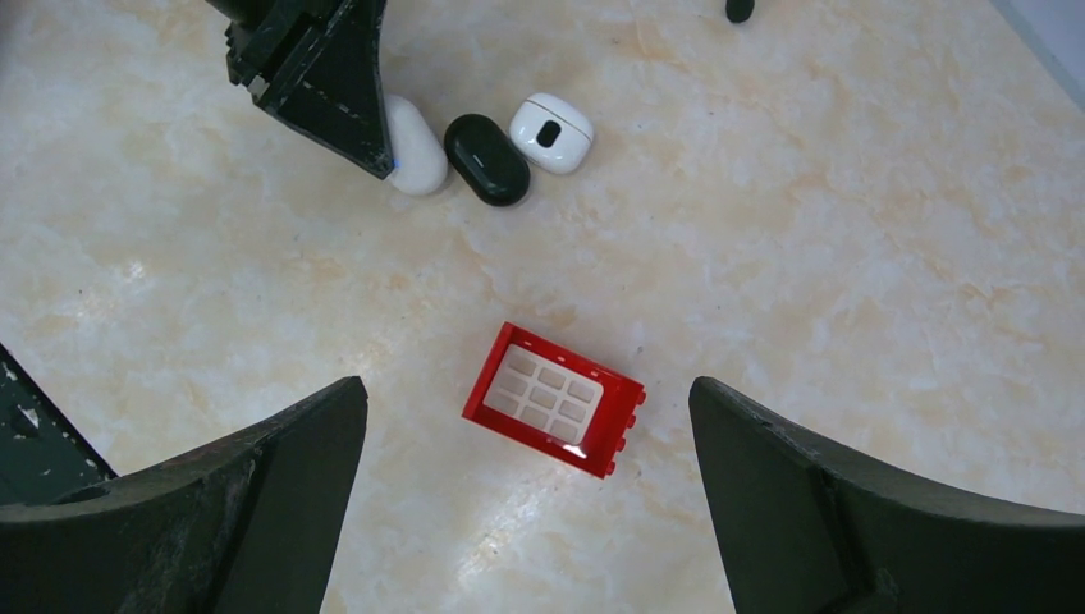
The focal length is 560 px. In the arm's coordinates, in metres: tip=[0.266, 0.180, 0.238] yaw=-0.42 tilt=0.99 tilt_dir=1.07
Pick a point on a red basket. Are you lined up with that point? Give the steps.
Red basket: at (479, 389)
Where the gripper would land if lowered straight down: (493, 380)
Offset right in the image ≈ -0.010 m
Offset up in the image ≈ -0.005 m
Image right, in the arm's axes = (cos(yaw), sin(yaw)) = (cos(-0.42), sin(-0.42)) = (0.913, -0.408)
Image up, in the arm's axes = (-sin(yaw), cos(yaw)) = (0.408, 0.913)
Move = offset right × image right + offset up × image up = -0.010 × (0.913, -0.408) + (-0.005) × (0.408, 0.913) = (-0.011, 0.000) m
New position = tip + move = (0.266, 0.180) + (-0.011, 0.000) = (0.255, 0.180) m
Distance to move = √((-0.011)² + 0.000²) = 0.011 m
Lined up (within 0.02 m)? 0.011 < 0.02, so yes
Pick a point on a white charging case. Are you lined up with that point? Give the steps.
White charging case: at (552, 132)
Where the gripper would land if lowered straight down: (493, 380)
Offset right in the image ≈ 0.035 m
Offset up in the image ≈ 0.161 m
Image right, in the arm's axes = (cos(yaw), sin(yaw)) = (cos(-0.42), sin(-0.42)) = (0.913, -0.408)
Image up, in the arm's axes = (-sin(yaw), cos(yaw)) = (0.408, 0.913)
Move = offset right × image right + offset up × image up = 0.035 × (0.913, -0.408) + 0.161 × (0.408, 0.913) = (0.098, 0.133) m
New position = tip + move = (0.266, 0.180) + (0.098, 0.133) = (0.364, 0.313) m
Distance to move = √(0.098² + 0.133²) = 0.165 m
Lined up (within 0.02 m)? 0.165 ≥ 0.02, so no
